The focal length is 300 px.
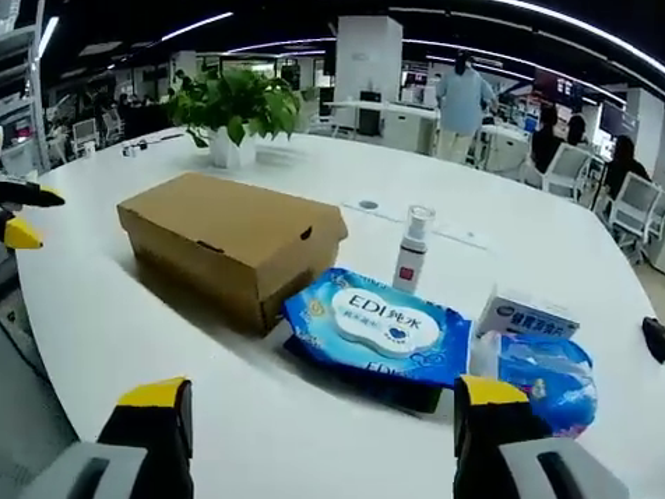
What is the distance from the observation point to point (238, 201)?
35.2 cm

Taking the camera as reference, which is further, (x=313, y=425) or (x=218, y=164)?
(x=218, y=164)

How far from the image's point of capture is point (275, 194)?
0.370 meters

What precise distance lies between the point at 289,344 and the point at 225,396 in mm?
85

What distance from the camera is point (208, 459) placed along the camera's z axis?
0.570 ft

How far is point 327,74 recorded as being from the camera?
17.724 ft

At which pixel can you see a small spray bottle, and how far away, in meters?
(411, 249), 0.300 meters

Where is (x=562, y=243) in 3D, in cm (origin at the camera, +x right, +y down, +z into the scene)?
(51.8, -1.4, 51.5)

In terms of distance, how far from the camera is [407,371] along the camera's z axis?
219 millimetres

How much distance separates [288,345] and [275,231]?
0.117m

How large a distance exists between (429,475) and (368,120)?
16.640ft

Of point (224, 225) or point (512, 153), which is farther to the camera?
point (512, 153)

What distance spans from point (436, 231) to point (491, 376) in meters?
0.341

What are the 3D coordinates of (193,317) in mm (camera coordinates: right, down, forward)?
(-159, 79, 305)

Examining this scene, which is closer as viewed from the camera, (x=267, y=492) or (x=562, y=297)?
(x=267, y=492)

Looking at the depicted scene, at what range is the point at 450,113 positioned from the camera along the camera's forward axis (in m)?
2.374

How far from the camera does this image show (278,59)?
5.375 meters

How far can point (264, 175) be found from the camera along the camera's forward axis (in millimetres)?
734
